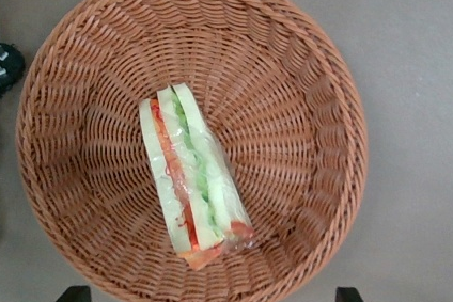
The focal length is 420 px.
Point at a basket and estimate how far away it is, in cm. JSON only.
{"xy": [298, 60], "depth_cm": 33.5}
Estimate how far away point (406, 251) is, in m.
0.40
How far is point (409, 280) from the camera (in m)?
0.40
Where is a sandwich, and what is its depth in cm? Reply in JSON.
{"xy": [189, 177], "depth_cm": 30.2}
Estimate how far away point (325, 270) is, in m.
0.41
